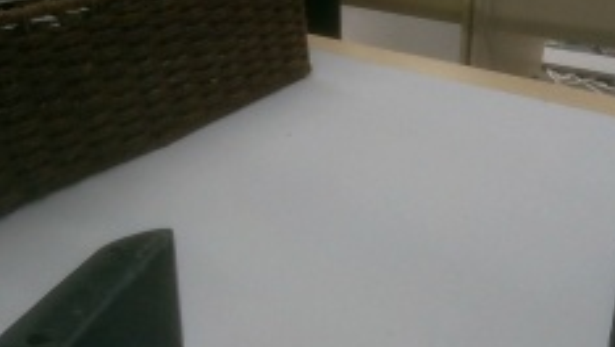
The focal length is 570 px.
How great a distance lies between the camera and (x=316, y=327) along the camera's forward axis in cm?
27.4

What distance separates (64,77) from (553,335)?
338mm

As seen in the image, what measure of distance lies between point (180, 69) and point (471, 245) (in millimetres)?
269

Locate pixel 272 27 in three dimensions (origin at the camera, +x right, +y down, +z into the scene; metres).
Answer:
(-0.030, -0.129, 0.525)

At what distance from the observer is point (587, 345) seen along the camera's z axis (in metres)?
0.247

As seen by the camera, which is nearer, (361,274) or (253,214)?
(361,274)

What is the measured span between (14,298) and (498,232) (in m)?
0.273

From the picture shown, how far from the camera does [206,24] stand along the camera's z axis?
471mm

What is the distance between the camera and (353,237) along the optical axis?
336 mm

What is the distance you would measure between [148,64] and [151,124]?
4.5cm

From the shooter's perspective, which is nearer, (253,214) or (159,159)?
(253,214)

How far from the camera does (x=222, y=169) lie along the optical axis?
1.389 ft

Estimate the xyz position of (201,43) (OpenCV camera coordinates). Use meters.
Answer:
(-0.083, -0.102, 0.470)

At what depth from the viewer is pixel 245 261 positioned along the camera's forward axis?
0.325m

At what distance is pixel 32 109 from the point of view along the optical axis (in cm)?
38.4

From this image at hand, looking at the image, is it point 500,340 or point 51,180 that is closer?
point 500,340

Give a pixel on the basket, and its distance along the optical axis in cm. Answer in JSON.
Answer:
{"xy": [51, 74], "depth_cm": 38.9}

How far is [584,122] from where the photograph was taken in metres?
0.445
